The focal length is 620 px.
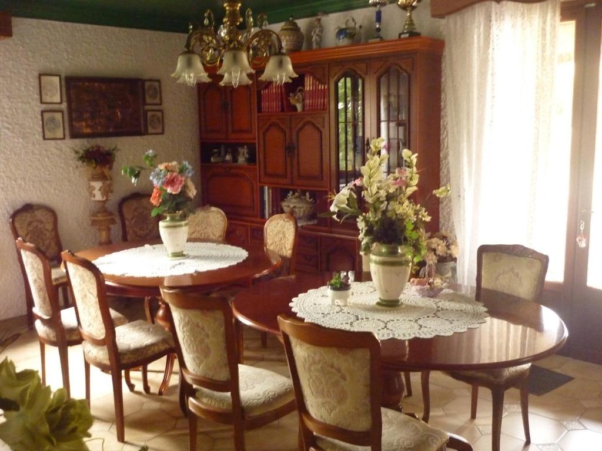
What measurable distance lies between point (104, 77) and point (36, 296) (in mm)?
2440

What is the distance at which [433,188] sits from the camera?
4281mm

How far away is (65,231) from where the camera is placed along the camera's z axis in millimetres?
5039

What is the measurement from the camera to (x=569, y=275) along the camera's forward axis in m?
3.85

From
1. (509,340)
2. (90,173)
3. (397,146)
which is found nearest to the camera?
(509,340)

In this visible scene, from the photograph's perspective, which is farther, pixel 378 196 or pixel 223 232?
pixel 223 232

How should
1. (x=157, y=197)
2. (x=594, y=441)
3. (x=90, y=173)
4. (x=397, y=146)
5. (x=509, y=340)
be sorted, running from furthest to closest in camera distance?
(x=90, y=173)
(x=397, y=146)
(x=157, y=197)
(x=594, y=441)
(x=509, y=340)

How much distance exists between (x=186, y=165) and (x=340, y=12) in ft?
6.59

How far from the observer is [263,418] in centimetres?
239

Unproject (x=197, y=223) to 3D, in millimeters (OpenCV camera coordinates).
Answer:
(-749, -15, 4480)

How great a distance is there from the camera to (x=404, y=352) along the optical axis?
6.73 ft

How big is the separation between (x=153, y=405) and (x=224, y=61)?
6.08 ft

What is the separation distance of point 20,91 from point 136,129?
1007mm

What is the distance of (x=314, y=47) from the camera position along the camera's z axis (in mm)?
4789

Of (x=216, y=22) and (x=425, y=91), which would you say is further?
(x=216, y=22)

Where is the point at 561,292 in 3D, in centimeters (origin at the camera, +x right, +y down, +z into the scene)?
(165, 42, 391)

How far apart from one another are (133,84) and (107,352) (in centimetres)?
301

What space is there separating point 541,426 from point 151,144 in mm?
3938

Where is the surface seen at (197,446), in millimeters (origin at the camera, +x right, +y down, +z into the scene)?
(-485, 1041, 2902)

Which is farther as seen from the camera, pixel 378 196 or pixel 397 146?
pixel 397 146

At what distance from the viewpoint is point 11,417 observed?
0.60m

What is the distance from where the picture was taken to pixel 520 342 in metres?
2.15

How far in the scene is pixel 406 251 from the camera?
2465 millimetres
